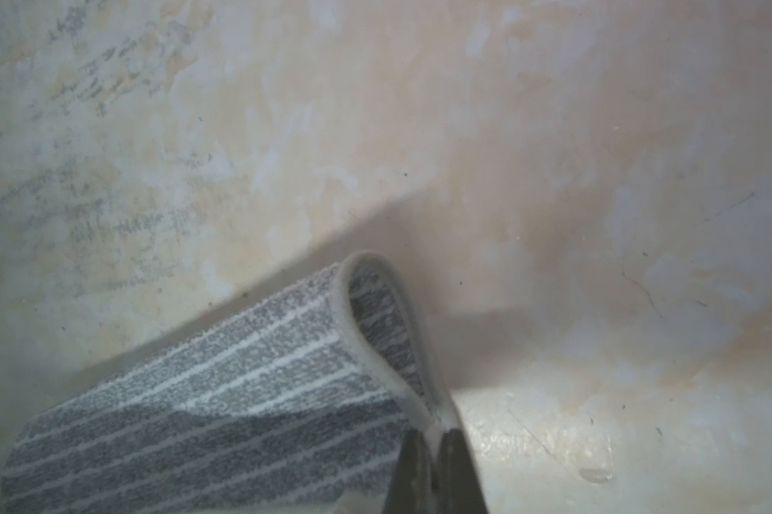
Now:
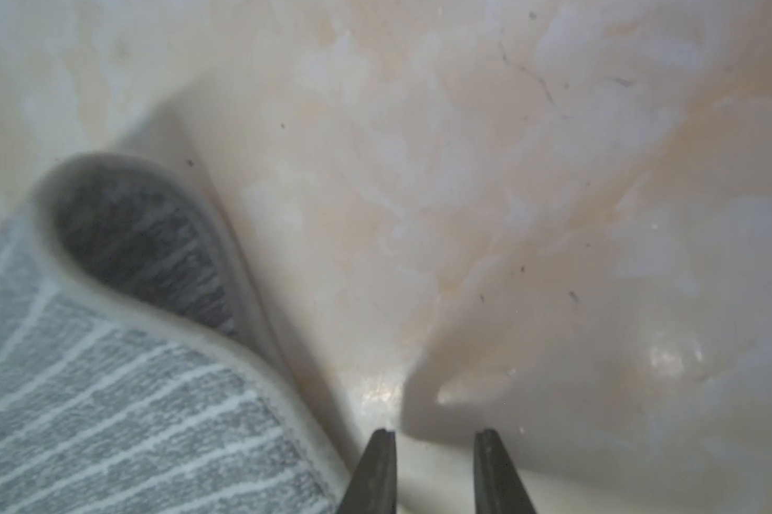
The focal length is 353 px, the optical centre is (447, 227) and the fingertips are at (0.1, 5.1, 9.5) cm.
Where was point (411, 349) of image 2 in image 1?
[533, 447]
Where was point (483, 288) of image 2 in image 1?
[593, 415]
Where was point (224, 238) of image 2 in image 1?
[423, 339]
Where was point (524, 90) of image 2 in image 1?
[635, 296]
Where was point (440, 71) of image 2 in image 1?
[578, 273]
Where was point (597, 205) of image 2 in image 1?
[679, 375]
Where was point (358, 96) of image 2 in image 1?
[519, 276]
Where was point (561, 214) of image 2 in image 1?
[654, 376]
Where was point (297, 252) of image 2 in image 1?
[457, 365]
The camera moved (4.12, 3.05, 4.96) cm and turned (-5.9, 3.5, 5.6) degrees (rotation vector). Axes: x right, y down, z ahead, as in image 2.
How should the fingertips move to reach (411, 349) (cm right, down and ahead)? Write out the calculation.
Same point in image 1: (533, 447)
Lens distortion: small
Corrected for the turn = (533, 447) rotated by (5.9, -3.5, -5.6) degrees = (524, 389)
Parallax in x = 524 - 411 = 113 px
Pixels from centre = 524 - 447 = 77 px
Depth = (focal length * move right - pixels from centre * move ahead) / parallax = (353 * 4.12 - 77 * 4.96) / 113 = (1454.36 - 381.92) / 113 = 1072.44 / 113 = 9.5 cm
Right of the camera: about -1.0 cm
Down from the camera: about 3.0 cm
From the fingertips = (right, down, depth) - fingertips = (-1.0, 3.0, 9.5) - (0.1, 5.1, 9.5) = (-1.1, -2.1, 0.0) cm
Between the fingers? no
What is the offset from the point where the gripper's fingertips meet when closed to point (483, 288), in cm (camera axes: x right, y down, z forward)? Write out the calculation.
Same point in image 1: (593, 415)
Lens distortion: small
Corrected for the turn = (593, 415) rotated by (5.9, -3.5, -5.6) degrees = (577, 354)
Parallax in x = 577 - 483 = 94 px
Pixels from centre = 577 - 447 = 130 px
Depth = (focal length * move right - pixels from centre * move ahead) / parallax = (353 * 4.12 - 130 * 4.96) / 94 = (1454.36 - 644.8) / 94 = 809.56 / 94 = 8.6 cm
Right of the camera = (x - centre x) * depth / focal length = (483 - 447) * 8.6 / 353 = 0.9 cm
Down from the camera = (y - centre y) * depth / focal length = (288 - 227) * 8.6 / 353 = 1.5 cm
From the fingertips = (right, down, depth) - fingertips = (0.9, 1.5, 8.6) - (0.1, 5.1, 9.5) = (0.8, -3.6, -0.9) cm
Between the fingers? no
